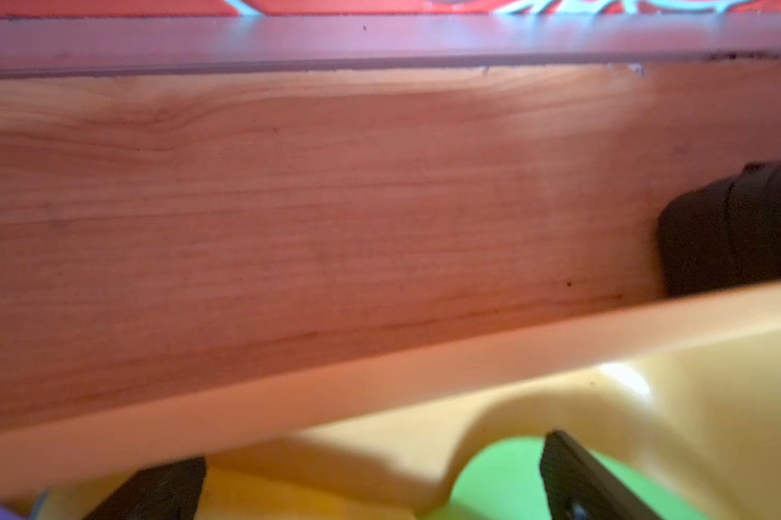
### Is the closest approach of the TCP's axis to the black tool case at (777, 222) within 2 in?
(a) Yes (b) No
b

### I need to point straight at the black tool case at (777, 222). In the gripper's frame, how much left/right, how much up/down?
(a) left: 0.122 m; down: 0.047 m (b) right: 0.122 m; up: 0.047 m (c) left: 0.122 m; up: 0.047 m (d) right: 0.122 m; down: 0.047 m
b

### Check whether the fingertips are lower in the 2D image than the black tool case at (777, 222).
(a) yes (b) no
a

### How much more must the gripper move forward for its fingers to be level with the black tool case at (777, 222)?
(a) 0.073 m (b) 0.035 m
b

